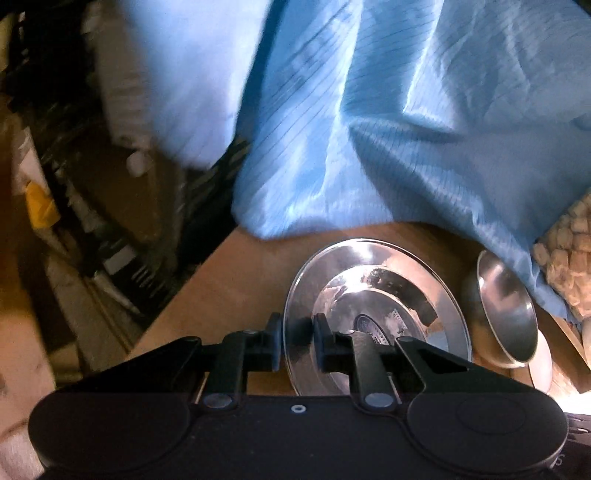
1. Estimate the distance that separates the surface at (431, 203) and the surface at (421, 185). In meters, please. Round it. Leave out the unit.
0.02
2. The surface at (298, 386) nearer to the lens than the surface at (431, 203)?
yes
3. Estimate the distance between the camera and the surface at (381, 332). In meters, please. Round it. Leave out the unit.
0.18
